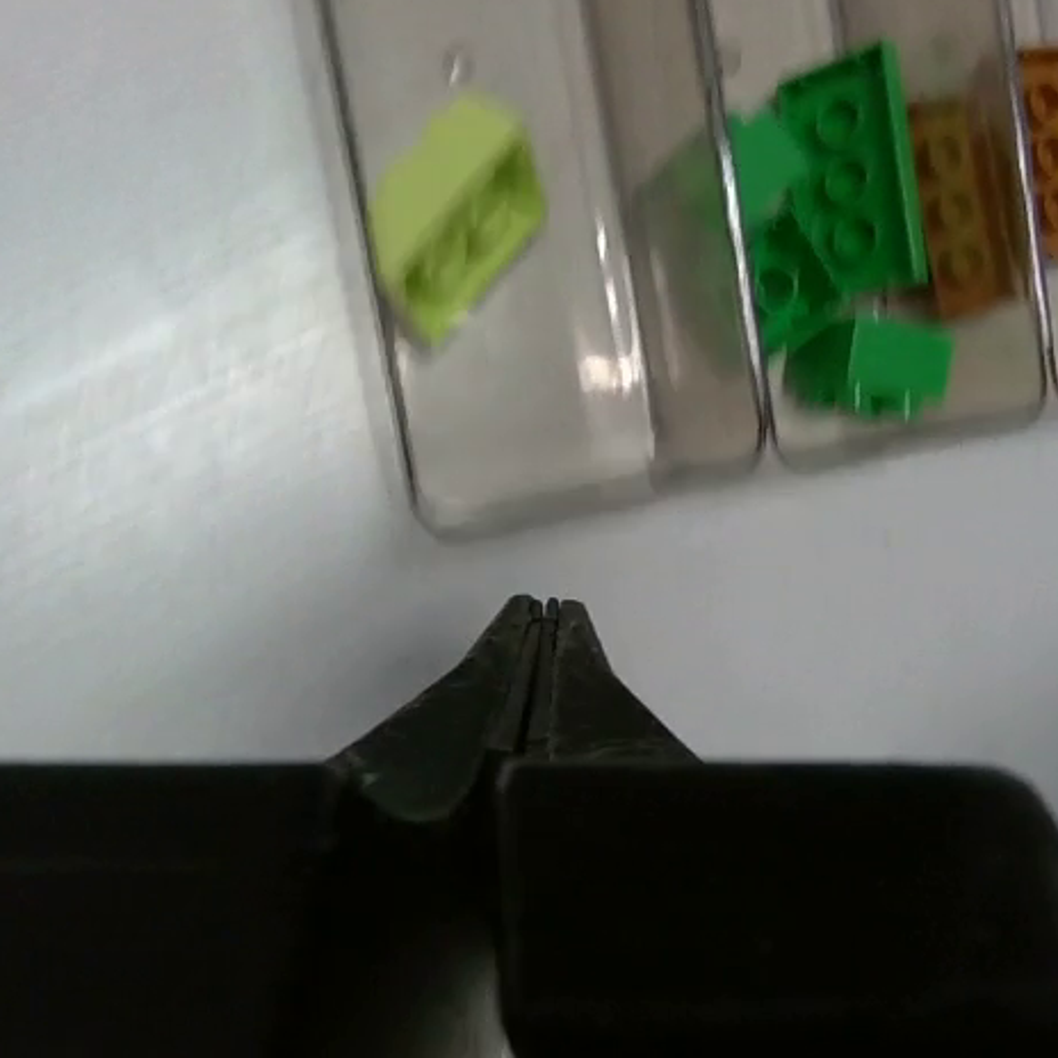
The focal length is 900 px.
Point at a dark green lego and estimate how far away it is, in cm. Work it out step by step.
Pixel: (860, 215)
Edges: (834, 63), (871, 290)
Size in pixels = √((871 − 834)² + (290 − 63)²) = 230 px
Physical size ≈ 6.2 cm
Depth = focal length × physical size / size in pixels = 900 × 6.2 / 230 = 24.3 cm
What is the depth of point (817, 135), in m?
0.248
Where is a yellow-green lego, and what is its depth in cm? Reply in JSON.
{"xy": [461, 201], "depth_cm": 19.5}
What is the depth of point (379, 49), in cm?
22.2
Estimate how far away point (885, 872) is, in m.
0.032
